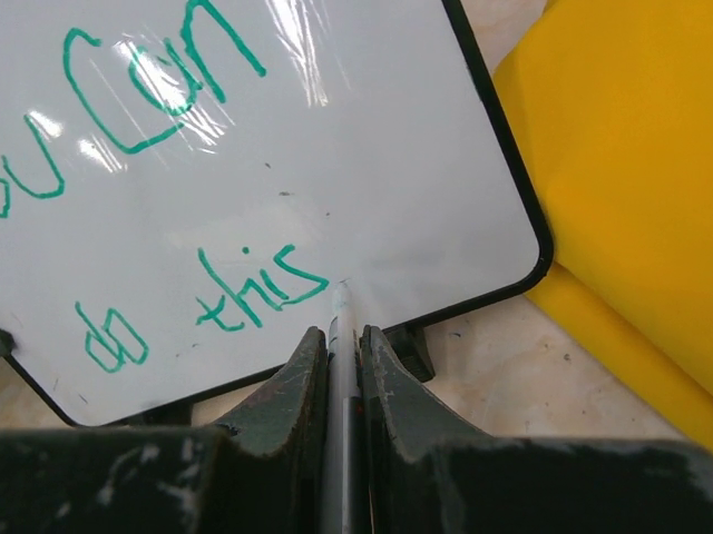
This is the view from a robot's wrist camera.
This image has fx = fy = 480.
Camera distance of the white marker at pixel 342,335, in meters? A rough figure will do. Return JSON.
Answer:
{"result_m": 0.14}
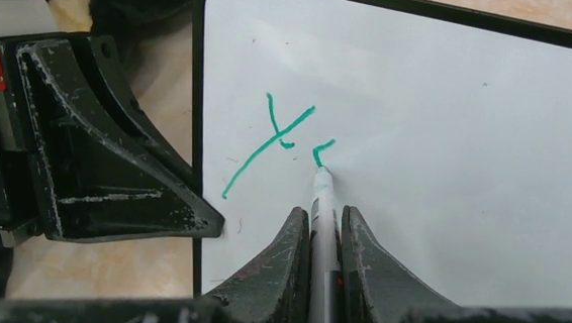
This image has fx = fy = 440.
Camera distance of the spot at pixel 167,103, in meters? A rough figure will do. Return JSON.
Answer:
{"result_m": 0.40}
